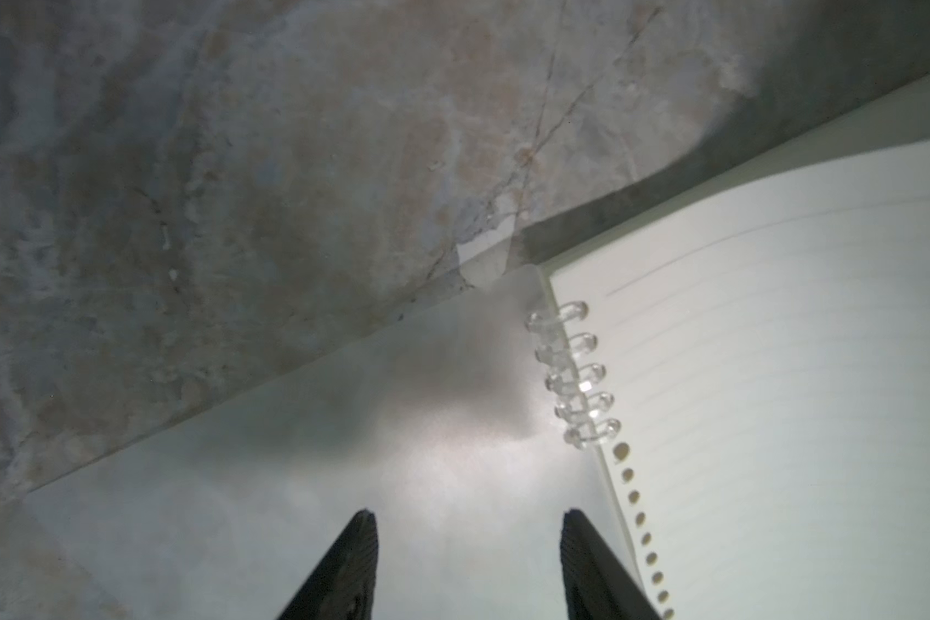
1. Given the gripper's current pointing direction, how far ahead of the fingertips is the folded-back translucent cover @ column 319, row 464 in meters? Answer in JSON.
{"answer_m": 0.023}
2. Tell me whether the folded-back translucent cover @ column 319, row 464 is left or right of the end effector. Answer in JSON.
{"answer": "left"}
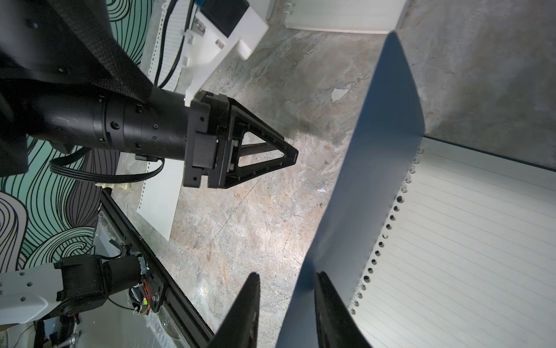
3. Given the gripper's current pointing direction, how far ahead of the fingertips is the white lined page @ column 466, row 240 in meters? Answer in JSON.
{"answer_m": 0.070}
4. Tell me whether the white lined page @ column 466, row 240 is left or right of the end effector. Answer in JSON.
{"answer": "right"}
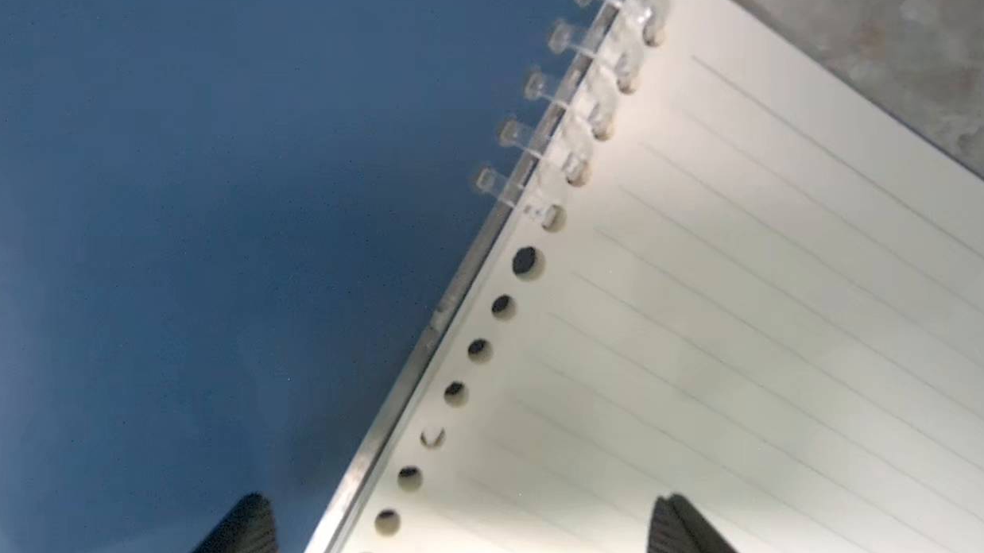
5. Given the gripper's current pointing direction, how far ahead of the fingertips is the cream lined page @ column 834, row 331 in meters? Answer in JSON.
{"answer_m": 0.037}
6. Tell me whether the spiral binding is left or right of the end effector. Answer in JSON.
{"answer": "right"}
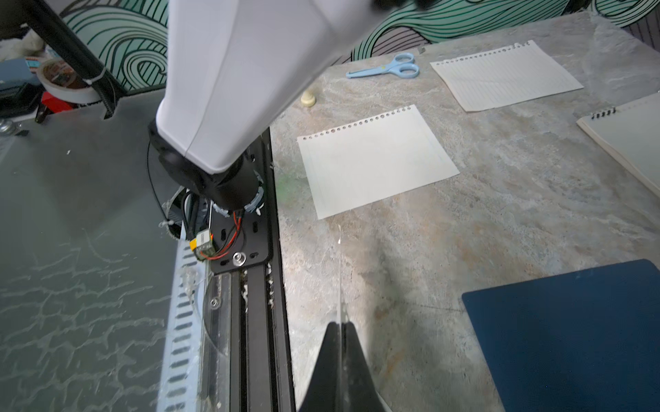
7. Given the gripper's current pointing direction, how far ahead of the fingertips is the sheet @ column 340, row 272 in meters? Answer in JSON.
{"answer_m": 0.152}
